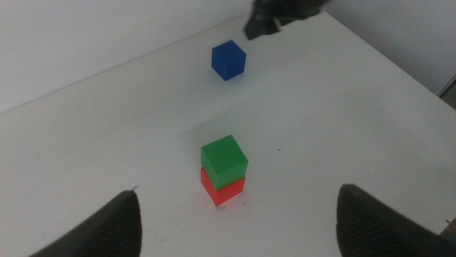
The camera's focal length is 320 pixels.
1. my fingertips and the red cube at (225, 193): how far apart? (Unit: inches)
The red cube at (225, 193) is 14.8 inches away.
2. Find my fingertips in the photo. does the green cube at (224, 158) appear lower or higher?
In the photo, the green cube at (224, 158) appears higher than the fingertips.
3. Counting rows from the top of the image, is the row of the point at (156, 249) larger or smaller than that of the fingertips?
The row number is larger for the point at (156, 249).
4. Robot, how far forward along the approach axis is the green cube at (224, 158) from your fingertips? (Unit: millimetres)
Approximately 292 millimetres.
